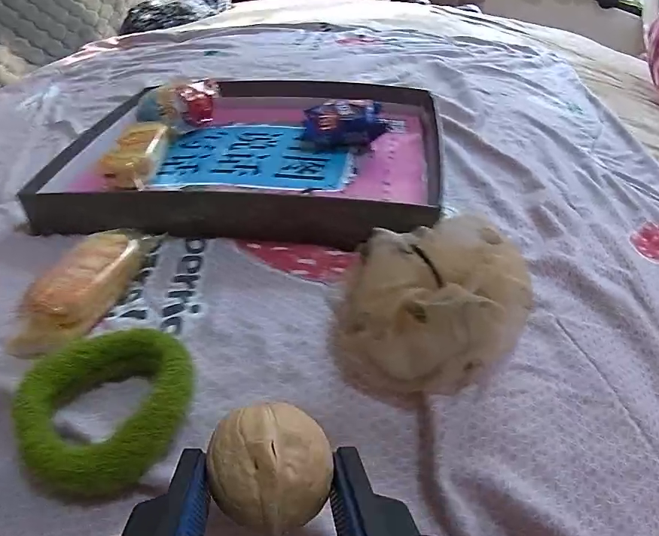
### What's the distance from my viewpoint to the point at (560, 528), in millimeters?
128

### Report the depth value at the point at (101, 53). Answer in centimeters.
76.0

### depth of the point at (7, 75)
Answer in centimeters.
74.0

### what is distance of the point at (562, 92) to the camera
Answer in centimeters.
56.5

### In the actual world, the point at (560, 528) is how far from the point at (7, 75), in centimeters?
108.9

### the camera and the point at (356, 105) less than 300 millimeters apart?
Nope.

